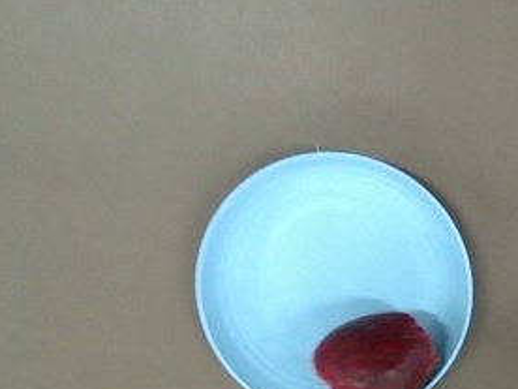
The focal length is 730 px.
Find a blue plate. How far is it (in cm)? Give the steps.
Position in the image: (327, 239)
Endpoints: (204, 324), (464, 244)
Span in pixels = √((464 − 204)² + (324 − 244)²) = 272 px
Physical span ≈ 19.8 cm
Depth = focal length × physical span ÷ span in pixels = 730 × 19.8 ÷ 272 = 53.1 cm
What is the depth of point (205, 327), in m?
0.532
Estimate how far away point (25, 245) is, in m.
0.568
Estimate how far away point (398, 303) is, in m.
0.535
